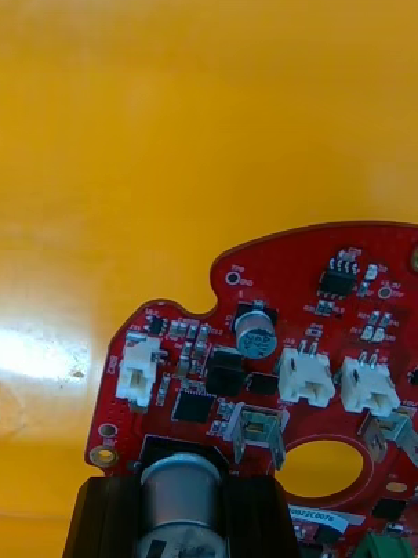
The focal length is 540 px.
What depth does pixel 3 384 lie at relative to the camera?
0.20m

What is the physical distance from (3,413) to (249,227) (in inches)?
4.71

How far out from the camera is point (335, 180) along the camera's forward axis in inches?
6.83

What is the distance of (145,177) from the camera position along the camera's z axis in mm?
169

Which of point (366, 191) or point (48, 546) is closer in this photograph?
point (366, 191)

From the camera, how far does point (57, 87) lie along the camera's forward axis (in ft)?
0.51

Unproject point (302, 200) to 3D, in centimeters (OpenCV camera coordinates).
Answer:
(3.0, -2.5, 17.6)

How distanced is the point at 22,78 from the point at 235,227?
80 mm

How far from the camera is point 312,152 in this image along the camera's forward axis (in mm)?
169

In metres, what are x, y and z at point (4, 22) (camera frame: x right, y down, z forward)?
(-0.058, -0.072, 0.145)

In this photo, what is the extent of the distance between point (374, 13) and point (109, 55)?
7.7 cm

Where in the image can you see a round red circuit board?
(329,361)

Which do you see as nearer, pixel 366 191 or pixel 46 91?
pixel 46 91

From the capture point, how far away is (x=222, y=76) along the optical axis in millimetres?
156

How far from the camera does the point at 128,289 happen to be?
18.7cm

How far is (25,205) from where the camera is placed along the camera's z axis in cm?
17.1

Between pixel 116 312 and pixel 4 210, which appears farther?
pixel 116 312

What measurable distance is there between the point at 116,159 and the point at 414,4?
0.10 meters
